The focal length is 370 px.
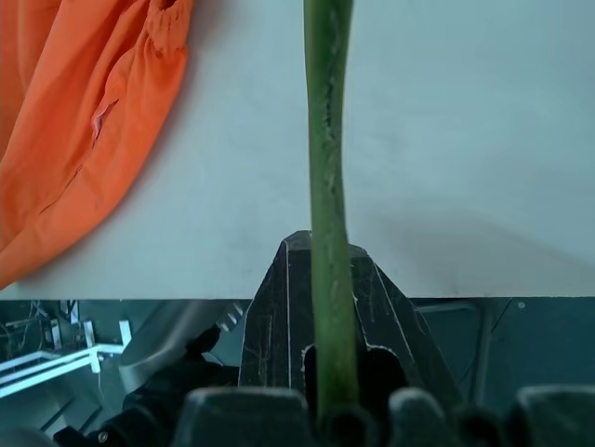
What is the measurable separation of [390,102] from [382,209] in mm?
41

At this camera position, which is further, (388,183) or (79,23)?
(79,23)

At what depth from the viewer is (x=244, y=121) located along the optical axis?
18.4 centimetres

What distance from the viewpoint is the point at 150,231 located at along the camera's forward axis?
0.246 metres

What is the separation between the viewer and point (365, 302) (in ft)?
0.215

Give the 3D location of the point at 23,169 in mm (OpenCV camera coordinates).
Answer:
(-216, -42, 289)

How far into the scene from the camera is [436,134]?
0.131m

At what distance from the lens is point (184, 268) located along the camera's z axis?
0.743 ft

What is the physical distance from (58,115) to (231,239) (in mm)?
179

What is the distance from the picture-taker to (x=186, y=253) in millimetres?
224

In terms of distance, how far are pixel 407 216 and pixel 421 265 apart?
0.064ft

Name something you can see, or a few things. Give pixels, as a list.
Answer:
- wire [326, 141]

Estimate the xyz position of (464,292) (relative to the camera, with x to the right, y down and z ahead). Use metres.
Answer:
(0.061, 0.025, 0.131)

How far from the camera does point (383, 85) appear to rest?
0.141 meters

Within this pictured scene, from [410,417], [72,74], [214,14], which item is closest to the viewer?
[410,417]

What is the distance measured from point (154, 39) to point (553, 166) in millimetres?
184

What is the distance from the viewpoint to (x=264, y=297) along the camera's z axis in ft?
0.222

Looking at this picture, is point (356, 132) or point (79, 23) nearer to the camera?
point (356, 132)
